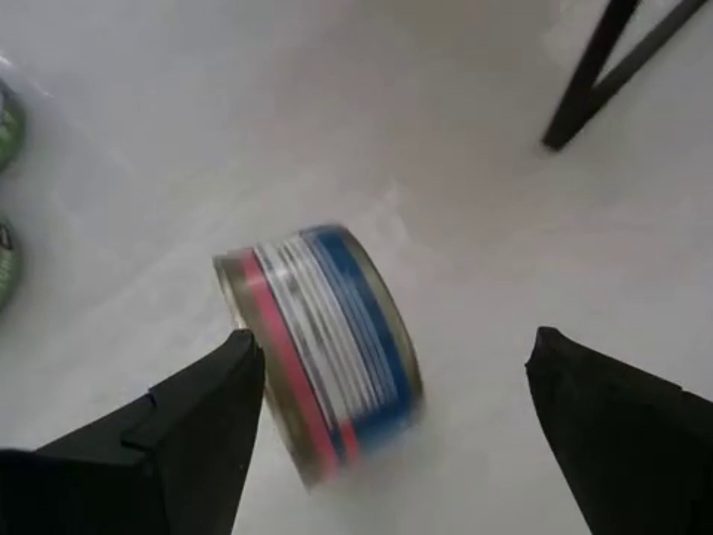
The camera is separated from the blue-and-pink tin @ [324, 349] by 13.3 centimeters.
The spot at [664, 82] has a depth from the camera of 27.5 centimeters.
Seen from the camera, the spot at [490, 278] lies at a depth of 23.1 centimeters.
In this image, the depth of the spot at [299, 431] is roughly 13.1 centimeters.
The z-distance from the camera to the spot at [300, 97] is 27.2 centimeters.
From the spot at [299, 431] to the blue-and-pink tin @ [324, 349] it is 2.3 centimeters.
